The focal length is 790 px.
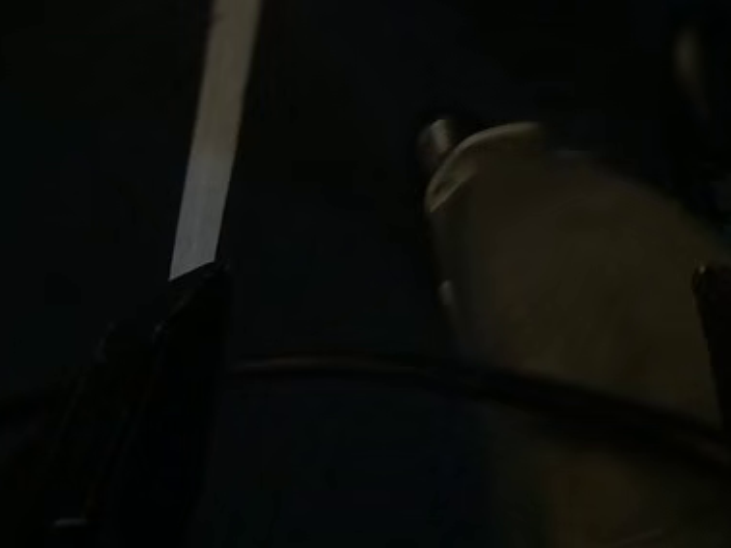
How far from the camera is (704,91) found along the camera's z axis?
567 millimetres

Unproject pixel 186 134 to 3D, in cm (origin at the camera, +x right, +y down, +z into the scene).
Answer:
(-13.6, -10.7, 59.3)

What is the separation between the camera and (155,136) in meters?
0.592

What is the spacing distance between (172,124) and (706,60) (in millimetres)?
411

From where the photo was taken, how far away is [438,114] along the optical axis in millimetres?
587

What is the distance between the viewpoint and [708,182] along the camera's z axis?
0.575 m

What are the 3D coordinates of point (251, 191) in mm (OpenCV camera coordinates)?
(-87, -64, 600)

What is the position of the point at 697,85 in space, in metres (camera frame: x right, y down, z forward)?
(0.254, -0.144, 0.568)

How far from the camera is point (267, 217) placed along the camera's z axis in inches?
23.69

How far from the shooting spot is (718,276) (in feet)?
0.341

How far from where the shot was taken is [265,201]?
60.2 centimetres

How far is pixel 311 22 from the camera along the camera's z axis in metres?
0.582

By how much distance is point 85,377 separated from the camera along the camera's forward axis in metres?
0.082
